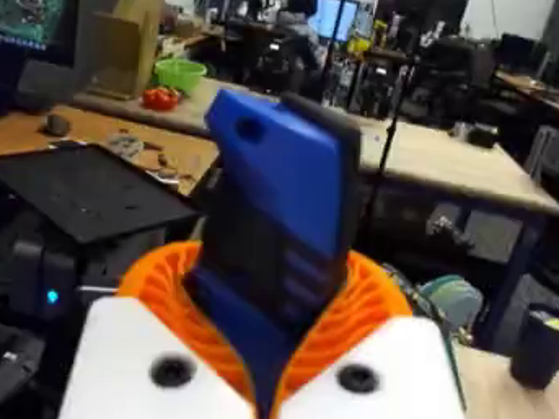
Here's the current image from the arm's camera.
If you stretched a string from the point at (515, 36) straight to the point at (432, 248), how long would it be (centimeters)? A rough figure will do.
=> 430 cm
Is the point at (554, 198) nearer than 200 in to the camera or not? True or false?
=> True
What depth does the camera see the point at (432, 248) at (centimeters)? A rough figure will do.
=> 245 cm
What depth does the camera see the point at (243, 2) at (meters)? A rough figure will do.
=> 4.90 m
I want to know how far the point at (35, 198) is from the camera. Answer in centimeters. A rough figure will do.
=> 107 cm
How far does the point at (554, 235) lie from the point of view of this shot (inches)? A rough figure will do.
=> 90 in
